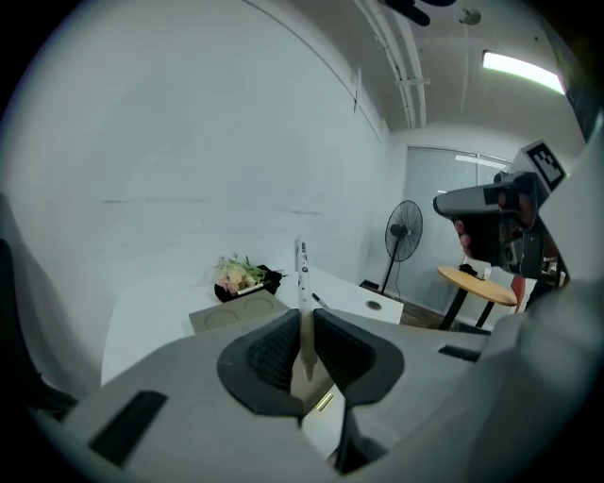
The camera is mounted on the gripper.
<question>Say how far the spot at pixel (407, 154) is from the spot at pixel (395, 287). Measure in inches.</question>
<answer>Looks like 86.7in.</answer>
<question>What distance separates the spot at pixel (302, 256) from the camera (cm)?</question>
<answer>13.8cm.</answer>
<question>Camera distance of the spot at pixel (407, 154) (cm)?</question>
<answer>The camera is 180.4cm from the spot at pixel (407, 154).</answer>
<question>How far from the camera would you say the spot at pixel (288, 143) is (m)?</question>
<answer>About 0.614m from the camera.</answer>
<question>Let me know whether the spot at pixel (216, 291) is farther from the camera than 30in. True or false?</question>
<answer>False</answer>
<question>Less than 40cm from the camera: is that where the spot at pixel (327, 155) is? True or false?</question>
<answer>False</answer>
